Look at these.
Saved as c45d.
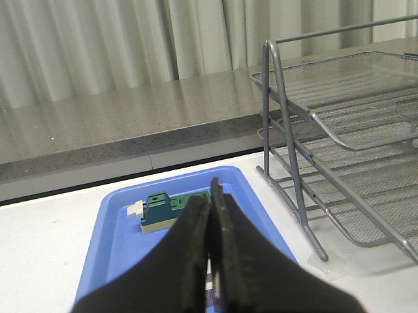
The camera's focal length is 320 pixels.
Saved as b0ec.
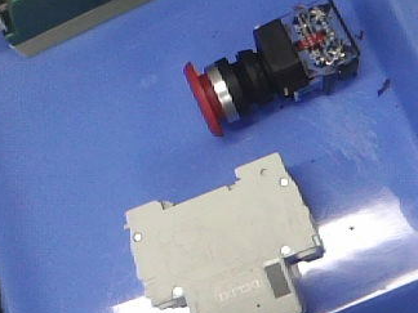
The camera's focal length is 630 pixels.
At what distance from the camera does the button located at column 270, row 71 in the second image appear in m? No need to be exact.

0.28

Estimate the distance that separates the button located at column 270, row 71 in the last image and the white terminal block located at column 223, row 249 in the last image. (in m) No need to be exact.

0.08

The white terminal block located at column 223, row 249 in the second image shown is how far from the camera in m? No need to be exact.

0.26

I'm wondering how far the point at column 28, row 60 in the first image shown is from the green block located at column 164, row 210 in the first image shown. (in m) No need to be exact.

0.93

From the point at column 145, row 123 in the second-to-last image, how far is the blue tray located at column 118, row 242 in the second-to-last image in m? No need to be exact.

0.33

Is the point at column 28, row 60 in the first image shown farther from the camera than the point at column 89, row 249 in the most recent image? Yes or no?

yes

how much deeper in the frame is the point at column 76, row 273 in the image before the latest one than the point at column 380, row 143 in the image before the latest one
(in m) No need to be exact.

0.12

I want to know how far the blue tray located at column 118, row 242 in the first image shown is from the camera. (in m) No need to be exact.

0.51

